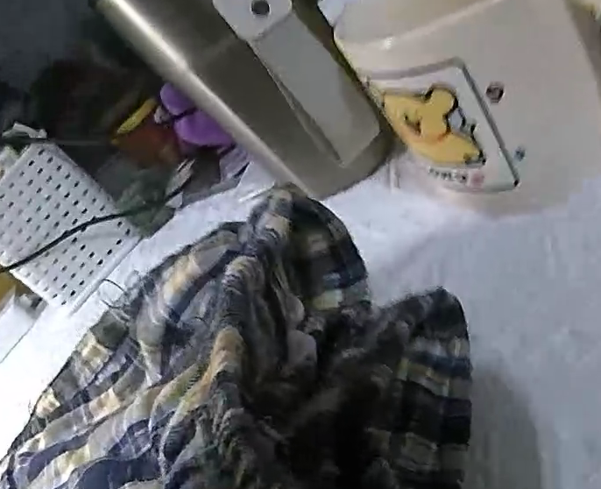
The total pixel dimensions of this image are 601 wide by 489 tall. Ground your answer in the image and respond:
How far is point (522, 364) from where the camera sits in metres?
0.148

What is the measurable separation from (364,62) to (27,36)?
381 mm

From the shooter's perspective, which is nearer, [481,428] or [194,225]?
[481,428]

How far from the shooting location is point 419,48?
0.517 ft

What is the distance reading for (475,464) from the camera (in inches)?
5.29

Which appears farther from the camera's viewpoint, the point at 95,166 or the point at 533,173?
the point at 95,166

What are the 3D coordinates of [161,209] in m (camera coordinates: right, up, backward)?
(-0.101, 0.028, -0.390)

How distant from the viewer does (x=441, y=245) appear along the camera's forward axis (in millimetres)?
205

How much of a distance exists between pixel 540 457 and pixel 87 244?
34.7 cm

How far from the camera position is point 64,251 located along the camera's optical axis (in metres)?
0.377

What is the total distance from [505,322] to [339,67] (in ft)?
0.411

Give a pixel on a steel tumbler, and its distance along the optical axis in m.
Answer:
(229, 43), 0.219 m

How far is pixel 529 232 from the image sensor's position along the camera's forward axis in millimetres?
182

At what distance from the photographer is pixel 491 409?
0.144 meters

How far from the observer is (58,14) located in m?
0.428

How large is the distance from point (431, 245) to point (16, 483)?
208mm

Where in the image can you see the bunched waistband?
[299, 446]

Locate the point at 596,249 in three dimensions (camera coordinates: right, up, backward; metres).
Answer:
(0.097, 0.002, -0.159)
